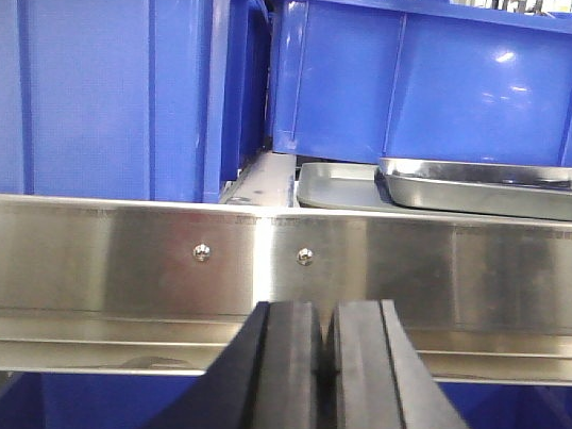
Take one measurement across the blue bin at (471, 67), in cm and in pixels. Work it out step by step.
Actual size ≈ 15.5 cm
Opposite edges: (461, 160), (478, 8)
Apparent size = √((478 − 461)² + (160 − 8)²) = 153 px
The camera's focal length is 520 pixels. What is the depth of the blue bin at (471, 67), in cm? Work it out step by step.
Depth = focal length × actual size ÷ apparent size = 520 × 15.5 ÷ 153 = 52.7 cm
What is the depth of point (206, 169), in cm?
32.2
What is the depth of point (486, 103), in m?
0.557
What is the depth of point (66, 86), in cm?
29.4
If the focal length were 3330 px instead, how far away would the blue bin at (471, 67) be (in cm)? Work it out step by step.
Depth = focal length × actual size ÷ apparent size = 3330 × 15.5 ÷ 153 = 337.4 cm
